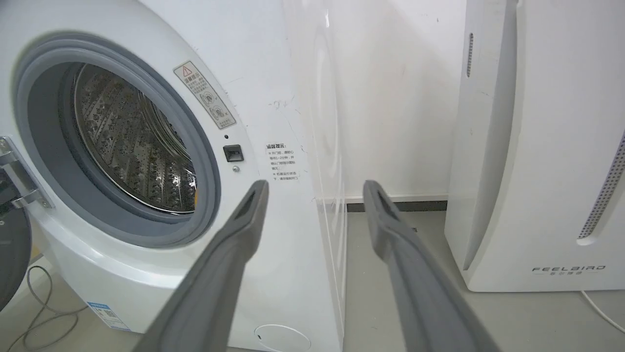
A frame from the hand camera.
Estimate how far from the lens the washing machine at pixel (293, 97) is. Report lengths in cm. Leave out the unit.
24.0

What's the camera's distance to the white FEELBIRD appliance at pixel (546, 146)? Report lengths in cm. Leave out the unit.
36.8

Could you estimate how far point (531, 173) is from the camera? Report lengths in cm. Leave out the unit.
39.1

